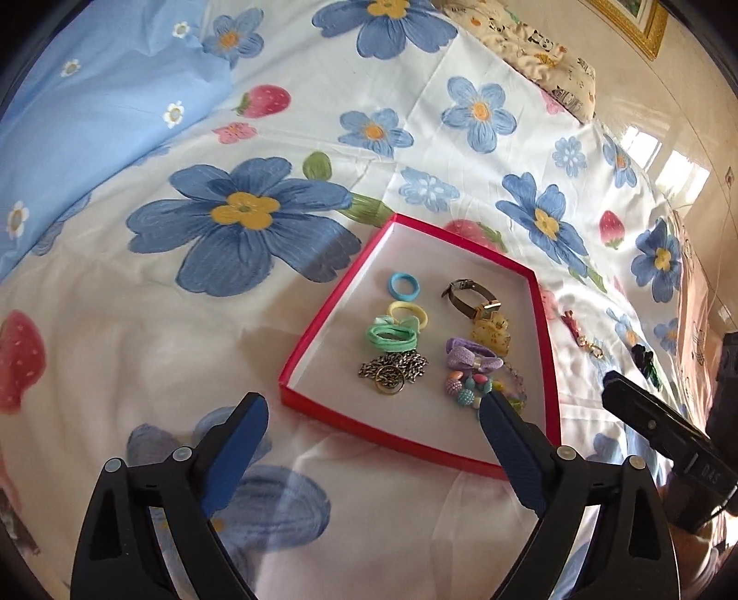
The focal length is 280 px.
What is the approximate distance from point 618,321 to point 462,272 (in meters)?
0.41

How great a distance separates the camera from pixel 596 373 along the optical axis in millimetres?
297

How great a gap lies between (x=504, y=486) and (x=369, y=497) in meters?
0.10

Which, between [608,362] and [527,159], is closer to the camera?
[608,362]

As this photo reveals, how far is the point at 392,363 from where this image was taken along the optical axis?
0.23 meters

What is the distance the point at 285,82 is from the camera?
41.2cm

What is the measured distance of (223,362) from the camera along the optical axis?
17.8 centimetres

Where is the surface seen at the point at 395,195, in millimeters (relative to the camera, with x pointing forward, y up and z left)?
(436, 198, -34)

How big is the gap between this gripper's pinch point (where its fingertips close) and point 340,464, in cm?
5.8

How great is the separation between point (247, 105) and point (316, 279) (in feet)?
1.57

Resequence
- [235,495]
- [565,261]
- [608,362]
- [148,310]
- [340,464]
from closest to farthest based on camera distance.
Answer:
1. [235,495]
2. [340,464]
3. [148,310]
4. [608,362]
5. [565,261]

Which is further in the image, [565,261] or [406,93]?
[565,261]

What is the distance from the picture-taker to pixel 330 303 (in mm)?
229

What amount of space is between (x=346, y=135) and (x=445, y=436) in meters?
0.52

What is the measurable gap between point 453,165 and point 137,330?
1.922 ft

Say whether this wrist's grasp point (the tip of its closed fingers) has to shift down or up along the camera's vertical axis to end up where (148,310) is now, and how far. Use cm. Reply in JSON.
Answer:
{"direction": "up", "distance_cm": 3.9}

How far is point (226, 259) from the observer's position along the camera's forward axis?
244 millimetres

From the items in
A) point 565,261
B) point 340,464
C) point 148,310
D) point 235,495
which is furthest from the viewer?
point 565,261

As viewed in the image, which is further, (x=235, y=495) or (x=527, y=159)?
(x=527, y=159)

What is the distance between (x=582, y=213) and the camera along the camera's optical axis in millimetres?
571

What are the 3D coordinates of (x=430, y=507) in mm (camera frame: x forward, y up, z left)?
(137, -112, -33)

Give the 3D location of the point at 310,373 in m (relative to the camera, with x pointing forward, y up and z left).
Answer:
(0.207, -0.043, 0.047)

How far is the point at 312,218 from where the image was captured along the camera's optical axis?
1.049 ft

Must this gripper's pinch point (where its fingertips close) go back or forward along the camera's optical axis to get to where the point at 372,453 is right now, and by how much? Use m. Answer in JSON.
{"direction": "forward", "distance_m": 0.033}

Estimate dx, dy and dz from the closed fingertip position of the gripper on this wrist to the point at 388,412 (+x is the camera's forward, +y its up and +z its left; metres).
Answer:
(0.071, -0.036, -0.011)

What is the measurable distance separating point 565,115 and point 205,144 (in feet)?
2.52

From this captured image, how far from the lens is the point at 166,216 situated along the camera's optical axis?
0.25 metres
